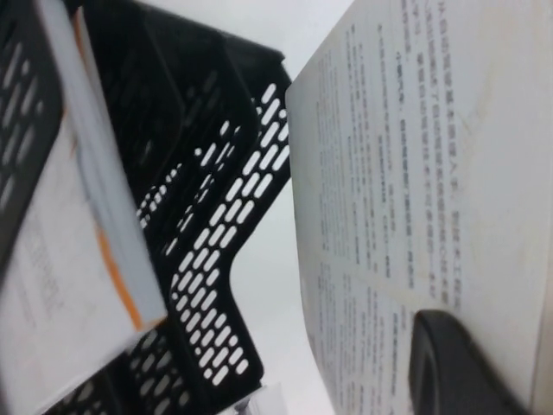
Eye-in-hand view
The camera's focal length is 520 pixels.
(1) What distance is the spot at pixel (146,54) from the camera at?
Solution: About 12.7 inches
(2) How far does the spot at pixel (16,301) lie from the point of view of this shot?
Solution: About 11.3 inches
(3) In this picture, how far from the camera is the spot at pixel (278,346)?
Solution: About 25.7 inches
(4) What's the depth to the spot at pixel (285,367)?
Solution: About 26.1 inches
